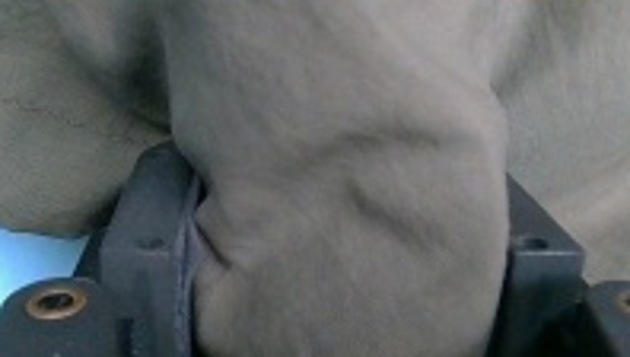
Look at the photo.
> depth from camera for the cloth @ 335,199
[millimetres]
Its depth is about 80 mm.
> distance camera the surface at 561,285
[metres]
I'd say 0.081 m.
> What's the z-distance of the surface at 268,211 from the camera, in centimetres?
Its depth is about 8.2 cm.
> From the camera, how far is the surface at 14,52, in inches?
About 3.9 in from the camera.
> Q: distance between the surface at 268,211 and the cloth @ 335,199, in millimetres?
About 8 mm.
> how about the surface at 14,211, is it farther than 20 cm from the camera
no
